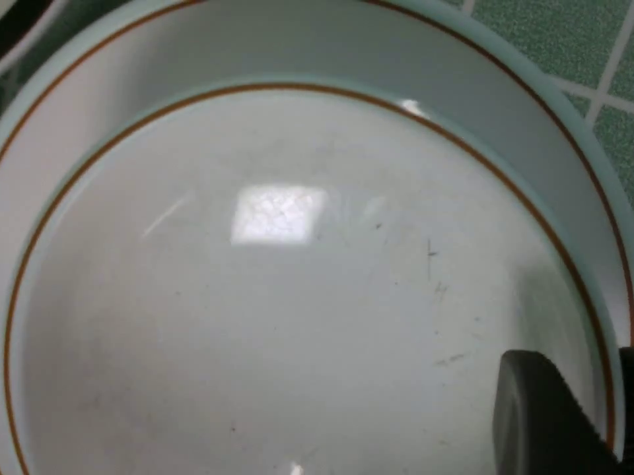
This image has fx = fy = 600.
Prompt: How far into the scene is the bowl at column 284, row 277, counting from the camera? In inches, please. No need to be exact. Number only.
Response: 6

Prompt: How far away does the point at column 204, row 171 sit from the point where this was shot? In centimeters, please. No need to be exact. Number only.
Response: 13

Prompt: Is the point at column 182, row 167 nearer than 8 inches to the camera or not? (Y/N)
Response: Y

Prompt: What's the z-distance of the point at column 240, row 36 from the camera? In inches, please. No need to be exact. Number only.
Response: 6

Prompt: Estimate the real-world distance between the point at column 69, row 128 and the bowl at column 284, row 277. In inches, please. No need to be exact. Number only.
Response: 3

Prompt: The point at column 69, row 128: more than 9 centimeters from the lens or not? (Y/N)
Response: Y

